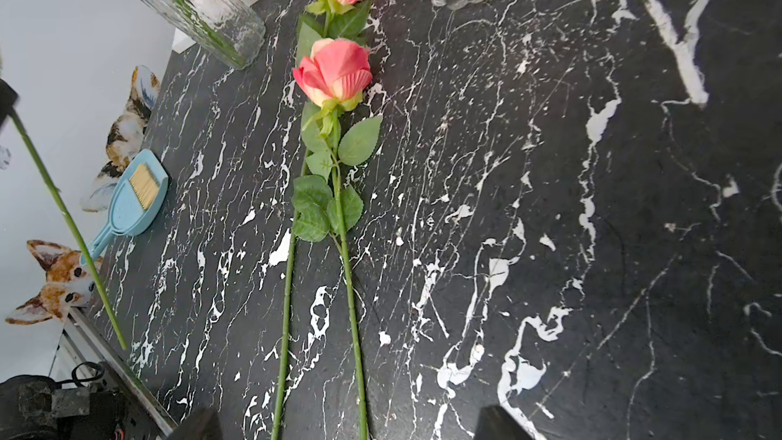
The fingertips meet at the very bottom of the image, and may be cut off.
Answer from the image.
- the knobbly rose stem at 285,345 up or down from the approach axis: down
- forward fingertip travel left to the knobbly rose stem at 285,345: 19 centimetres
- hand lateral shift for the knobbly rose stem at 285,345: left 6 centimetres
